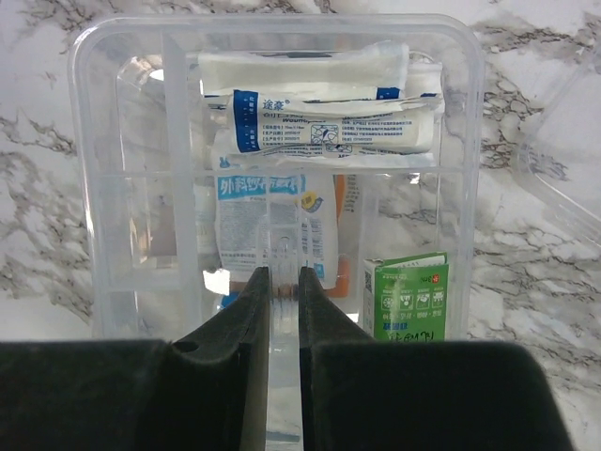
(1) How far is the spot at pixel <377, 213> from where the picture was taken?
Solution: 12.1 inches
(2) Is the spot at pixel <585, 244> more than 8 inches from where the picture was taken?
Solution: yes
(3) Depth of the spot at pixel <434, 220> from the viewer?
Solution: 11.7 inches
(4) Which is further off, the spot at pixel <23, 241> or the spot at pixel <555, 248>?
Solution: the spot at pixel <23, 241>
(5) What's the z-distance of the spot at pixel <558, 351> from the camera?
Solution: 11.2 inches
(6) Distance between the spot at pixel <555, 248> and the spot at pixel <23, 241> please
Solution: 19.4 inches
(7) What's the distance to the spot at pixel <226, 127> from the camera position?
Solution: 6.4 inches
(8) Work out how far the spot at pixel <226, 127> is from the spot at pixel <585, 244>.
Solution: 11.1 inches
